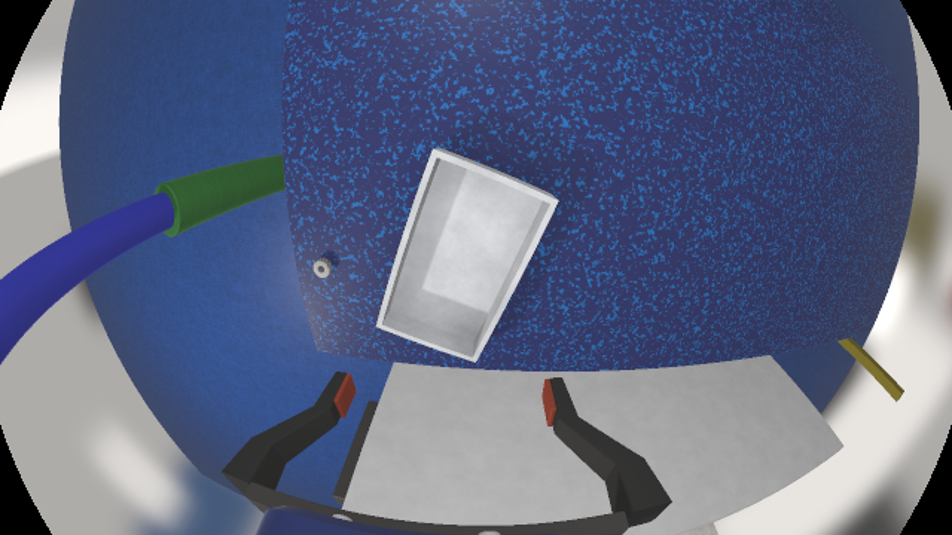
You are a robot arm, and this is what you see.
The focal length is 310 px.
For a straight-on approach to the spot at pixel (674, 205), shift the end effector 23.9 cm right and 3.5 cm up.
Lining the jaws up with the spot at pixel (644, 220) requires a translation of 20.0 cm right and 1.4 cm up.
Depth-wise, along the approach, the tray near (461, 254) lies in front of the fingers by 22.9 cm.
For the arm to point straight at the spot at pixel (476, 66), its up/down shift in the gripper's own frame is 16.8 cm up.
The approach-axis offset between the TCP and the spot at pixel (476, 66) is 23.1 cm.
The spot at pixel (674, 205) lies ahead of the gripper tips, along the gripper axis, by 22.7 cm.
